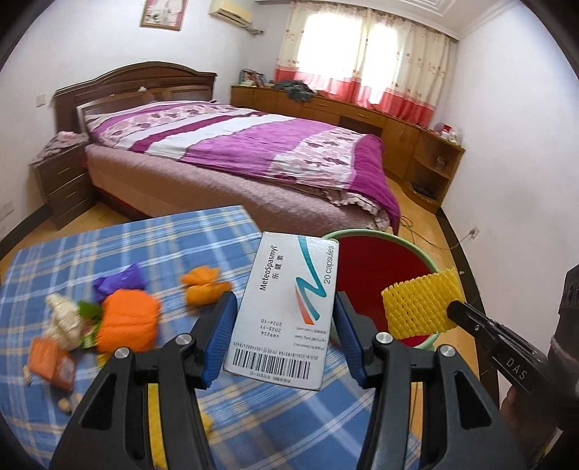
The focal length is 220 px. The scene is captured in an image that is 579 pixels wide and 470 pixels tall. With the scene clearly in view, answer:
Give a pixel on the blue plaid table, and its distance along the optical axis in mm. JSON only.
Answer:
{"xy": [163, 246], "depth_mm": 326}

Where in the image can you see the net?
[419,307]

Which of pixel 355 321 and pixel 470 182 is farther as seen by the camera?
pixel 470 182

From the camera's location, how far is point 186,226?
0.38m

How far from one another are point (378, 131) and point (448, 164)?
106.2 cm

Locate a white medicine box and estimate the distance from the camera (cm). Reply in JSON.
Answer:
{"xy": [290, 307], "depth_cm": 11.0}

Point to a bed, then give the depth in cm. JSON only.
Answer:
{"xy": [236, 151], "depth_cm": 85.3}

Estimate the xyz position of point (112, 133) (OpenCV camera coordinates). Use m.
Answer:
(-1.226, -0.741, 1.071)

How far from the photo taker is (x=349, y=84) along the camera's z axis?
2521 millimetres

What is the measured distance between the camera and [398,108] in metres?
2.48

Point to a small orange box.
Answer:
[50,362]

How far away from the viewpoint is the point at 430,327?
0.16 metres

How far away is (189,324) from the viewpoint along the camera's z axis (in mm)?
233

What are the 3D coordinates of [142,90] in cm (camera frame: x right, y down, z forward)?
(-137.3, -142.0, 142.1)

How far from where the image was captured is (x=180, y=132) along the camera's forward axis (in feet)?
3.83

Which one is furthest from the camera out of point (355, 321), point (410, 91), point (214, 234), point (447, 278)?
point (410, 91)

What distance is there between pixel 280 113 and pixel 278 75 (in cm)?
72.7

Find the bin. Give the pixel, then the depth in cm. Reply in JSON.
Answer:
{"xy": [383, 267], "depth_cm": 41.7}

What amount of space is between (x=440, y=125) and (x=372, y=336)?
10.303 feet

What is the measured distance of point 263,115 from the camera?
1.94 m

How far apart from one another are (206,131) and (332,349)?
137.8 centimetres

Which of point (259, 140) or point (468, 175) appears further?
point (468, 175)

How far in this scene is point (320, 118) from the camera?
267.7 cm
